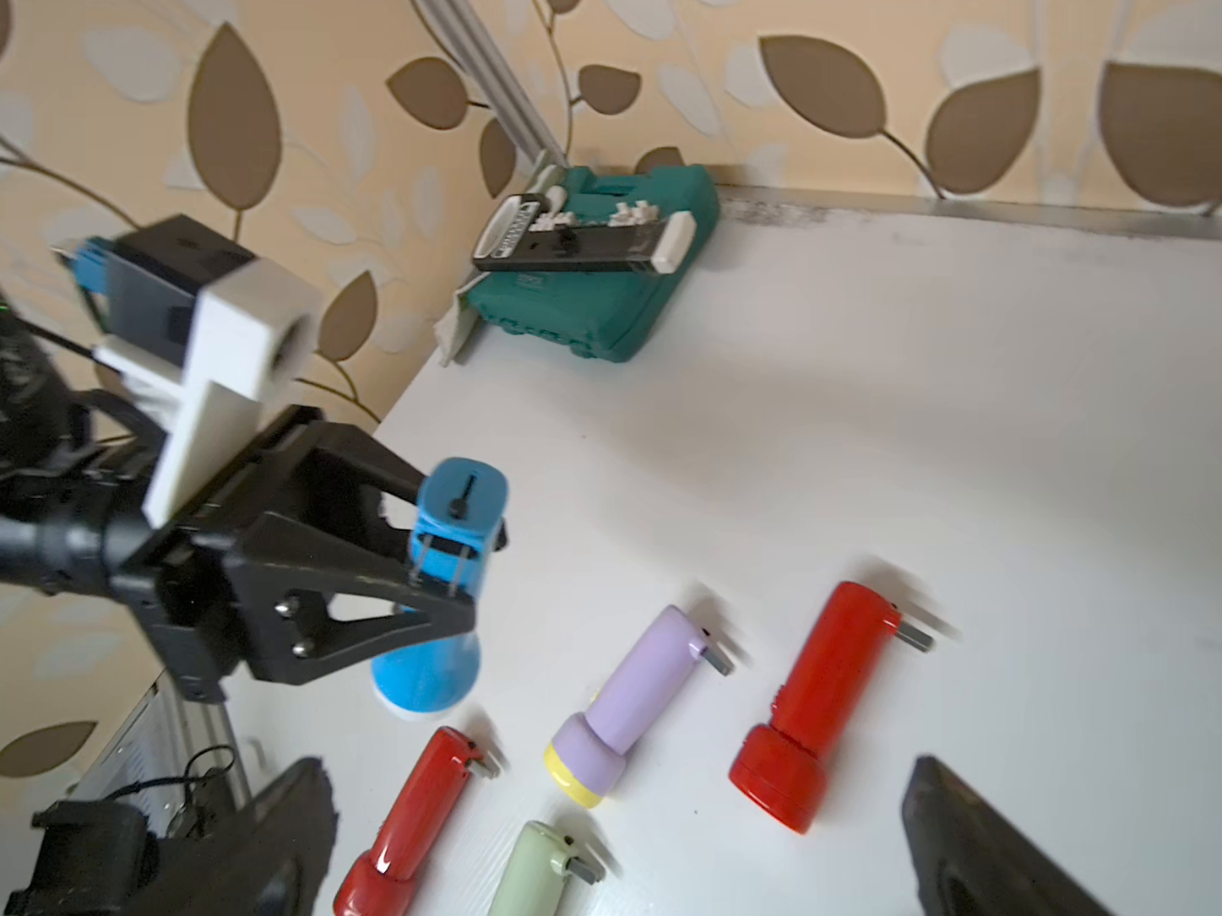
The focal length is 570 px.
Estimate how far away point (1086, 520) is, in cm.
29.6
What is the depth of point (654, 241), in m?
0.480
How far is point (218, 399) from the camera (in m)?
0.189
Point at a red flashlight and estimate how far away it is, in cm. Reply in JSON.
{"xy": [377, 891], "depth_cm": 37.7}
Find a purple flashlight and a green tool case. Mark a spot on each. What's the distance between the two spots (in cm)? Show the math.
Purple flashlight: at (585, 756), depth ≈ 33.8 cm
Green tool case: at (591, 313), depth ≈ 50.3 cm
Difference across the image ≈ 29.0 cm
Depth difference = 50.3 − 33.8 = 16.5 cm
Straight-line distance = √(difference across the image² + depth difference²) = √(29.0² + 16.5²) = 33.4 cm
